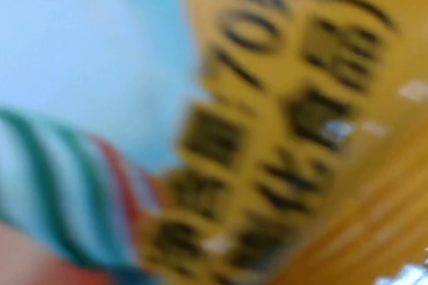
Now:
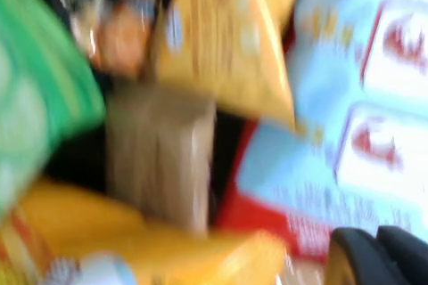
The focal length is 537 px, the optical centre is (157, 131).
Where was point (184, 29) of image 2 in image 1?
out of view
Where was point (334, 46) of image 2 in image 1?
out of view
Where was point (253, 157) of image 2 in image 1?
out of view
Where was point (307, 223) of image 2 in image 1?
out of view
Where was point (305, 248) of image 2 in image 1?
out of view
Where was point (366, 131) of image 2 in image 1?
out of view
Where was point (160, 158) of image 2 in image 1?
out of view
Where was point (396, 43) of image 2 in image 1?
out of view
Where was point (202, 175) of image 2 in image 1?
out of view
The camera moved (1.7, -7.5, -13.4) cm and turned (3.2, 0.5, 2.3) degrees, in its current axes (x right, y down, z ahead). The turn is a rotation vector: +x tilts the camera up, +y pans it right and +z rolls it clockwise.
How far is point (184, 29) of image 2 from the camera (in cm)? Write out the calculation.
In image 1: out of view, so can't triangulate
Depth: about 24.3 cm
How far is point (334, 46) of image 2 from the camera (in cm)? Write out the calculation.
In image 1: out of view, so can't triangulate
Depth: about 21.4 cm
